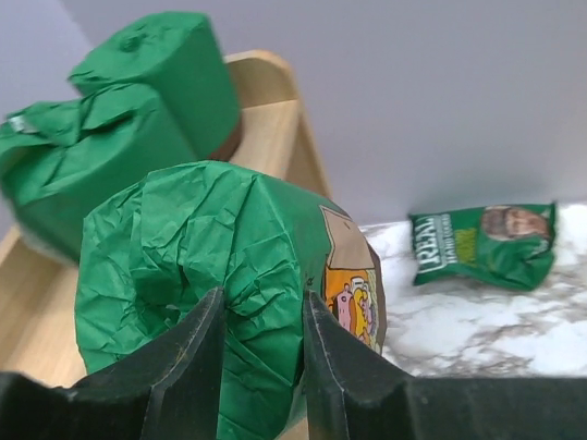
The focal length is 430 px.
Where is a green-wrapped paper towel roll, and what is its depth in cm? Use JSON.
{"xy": [166, 51], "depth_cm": 31.5}
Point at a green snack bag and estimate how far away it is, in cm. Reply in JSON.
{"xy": [500, 244], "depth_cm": 69.1}
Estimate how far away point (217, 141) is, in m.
0.372
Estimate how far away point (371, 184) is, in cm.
78.2
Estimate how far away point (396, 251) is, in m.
0.801
